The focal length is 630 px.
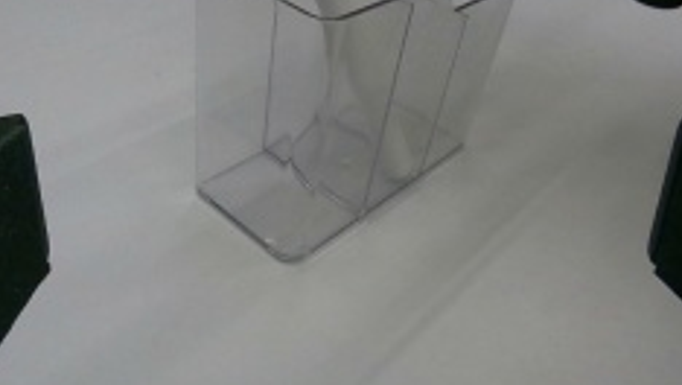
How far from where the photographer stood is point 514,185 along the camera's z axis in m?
0.304

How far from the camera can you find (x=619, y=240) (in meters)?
0.283

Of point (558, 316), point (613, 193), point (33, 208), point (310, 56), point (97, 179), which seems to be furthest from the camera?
point (613, 193)

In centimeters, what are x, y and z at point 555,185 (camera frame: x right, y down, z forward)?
(10.1, -0.4, 30.8)

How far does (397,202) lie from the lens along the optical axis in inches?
11.12

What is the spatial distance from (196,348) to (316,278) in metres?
0.053

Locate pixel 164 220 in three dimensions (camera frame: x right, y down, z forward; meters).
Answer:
(-0.072, 0.011, 0.253)

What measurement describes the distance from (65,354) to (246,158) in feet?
0.296

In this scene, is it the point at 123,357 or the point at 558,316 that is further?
the point at 558,316

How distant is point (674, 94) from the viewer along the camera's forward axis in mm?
395

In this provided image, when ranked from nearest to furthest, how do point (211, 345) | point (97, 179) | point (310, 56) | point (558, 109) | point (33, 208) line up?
1. point (33, 208)
2. point (310, 56)
3. point (211, 345)
4. point (97, 179)
5. point (558, 109)

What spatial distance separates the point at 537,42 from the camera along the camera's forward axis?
1.408ft

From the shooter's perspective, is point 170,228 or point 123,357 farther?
point 170,228

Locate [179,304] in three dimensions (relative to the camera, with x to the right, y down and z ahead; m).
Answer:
(-0.058, 0.040, 0.223)

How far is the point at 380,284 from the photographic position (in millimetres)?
245

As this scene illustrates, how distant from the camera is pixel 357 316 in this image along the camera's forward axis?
231mm

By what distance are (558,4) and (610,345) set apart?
0.324 meters

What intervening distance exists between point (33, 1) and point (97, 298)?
0.242m

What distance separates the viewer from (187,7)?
1.302 ft

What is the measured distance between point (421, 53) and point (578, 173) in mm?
130

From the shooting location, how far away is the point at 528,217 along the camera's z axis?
0.943 ft

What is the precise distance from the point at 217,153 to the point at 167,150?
0.055m

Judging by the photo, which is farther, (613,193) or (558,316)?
(613,193)
